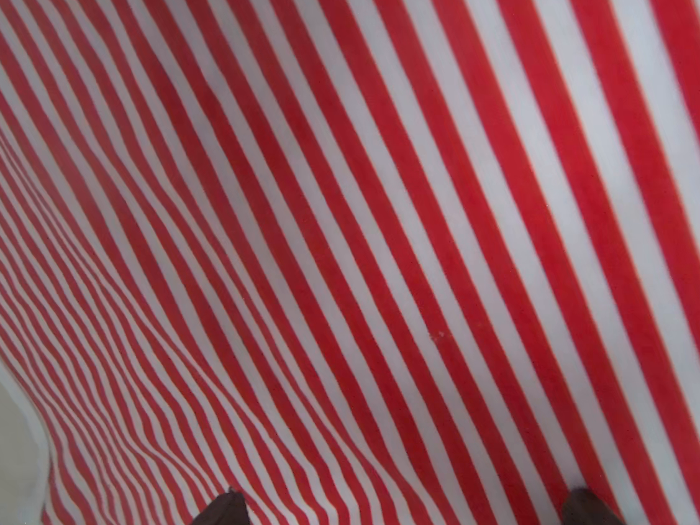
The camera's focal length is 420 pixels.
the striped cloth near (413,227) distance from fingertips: 6 cm
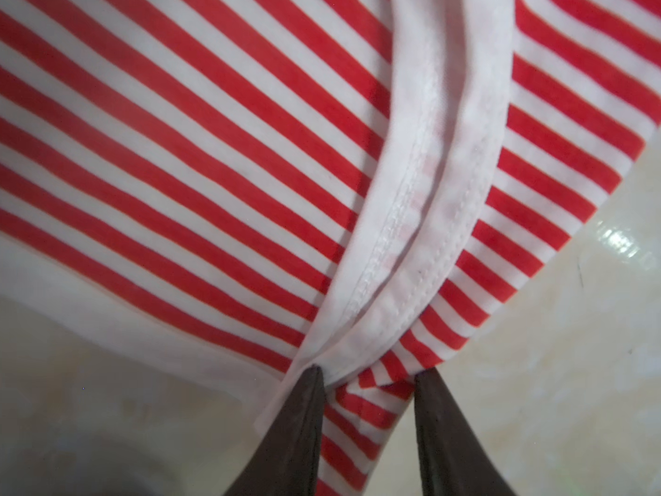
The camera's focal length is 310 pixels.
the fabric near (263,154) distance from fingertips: 7 cm
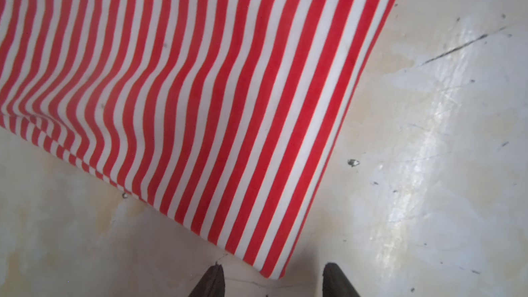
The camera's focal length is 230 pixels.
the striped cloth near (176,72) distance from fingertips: 10 cm
